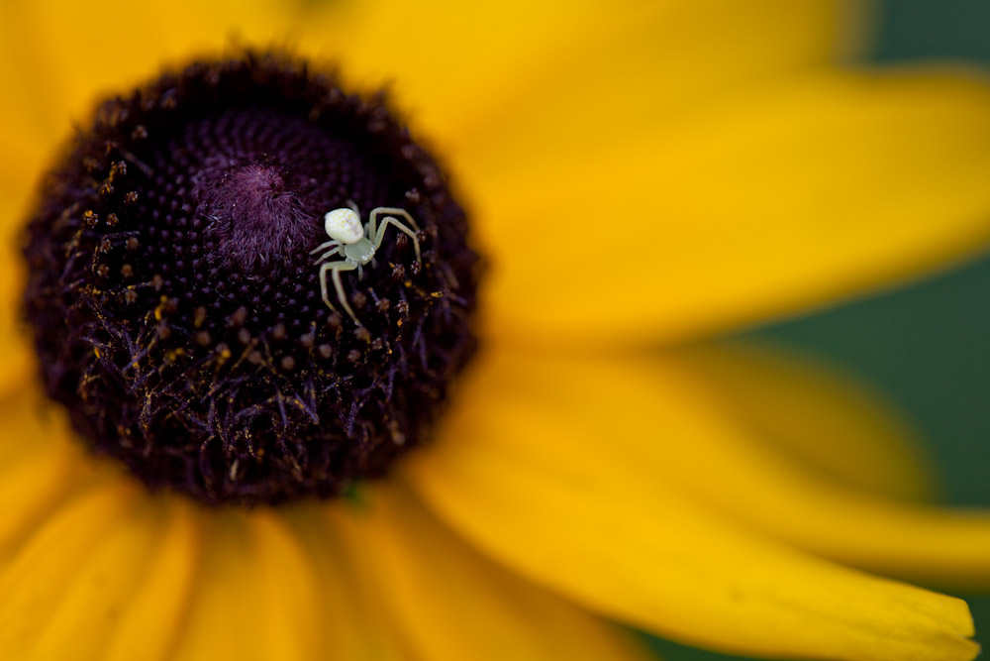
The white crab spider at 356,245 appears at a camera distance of two inches.
